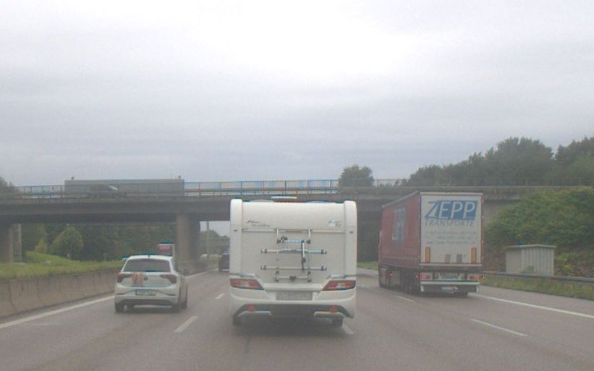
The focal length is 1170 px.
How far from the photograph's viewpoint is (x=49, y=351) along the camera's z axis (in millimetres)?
18186

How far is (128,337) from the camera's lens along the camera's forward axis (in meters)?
21.6

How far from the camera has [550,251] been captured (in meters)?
77.6

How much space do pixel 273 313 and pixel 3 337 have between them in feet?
16.2

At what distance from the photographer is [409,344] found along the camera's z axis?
20.9 m

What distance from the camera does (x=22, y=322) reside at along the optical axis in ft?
83.5

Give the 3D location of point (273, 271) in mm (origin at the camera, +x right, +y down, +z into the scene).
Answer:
(-425, 1491, 21079)

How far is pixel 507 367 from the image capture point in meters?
16.5

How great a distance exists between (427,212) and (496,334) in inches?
829

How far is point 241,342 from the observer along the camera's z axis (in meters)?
20.8

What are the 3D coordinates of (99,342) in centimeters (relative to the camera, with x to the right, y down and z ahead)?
(-345, 261, 2026)

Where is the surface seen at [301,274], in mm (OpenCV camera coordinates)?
(84, 1537, 21106)

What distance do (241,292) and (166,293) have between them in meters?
8.00

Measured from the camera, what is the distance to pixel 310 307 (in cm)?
2093

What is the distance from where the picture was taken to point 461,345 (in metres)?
20.5
